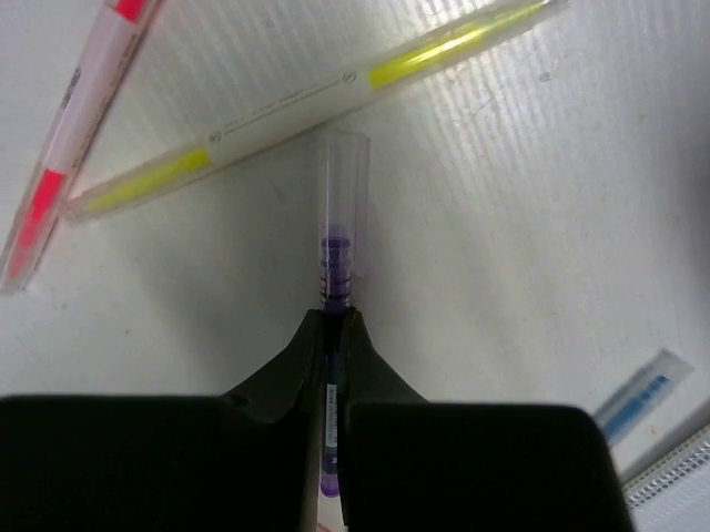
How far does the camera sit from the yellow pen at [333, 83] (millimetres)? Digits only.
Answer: 118
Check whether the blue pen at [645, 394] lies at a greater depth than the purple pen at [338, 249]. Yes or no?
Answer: yes
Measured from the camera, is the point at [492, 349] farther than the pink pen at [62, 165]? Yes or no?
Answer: yes
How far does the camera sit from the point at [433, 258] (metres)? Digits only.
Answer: 0.139
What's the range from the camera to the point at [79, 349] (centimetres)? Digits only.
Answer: 15.8
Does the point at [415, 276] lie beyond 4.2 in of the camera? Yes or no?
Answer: yes
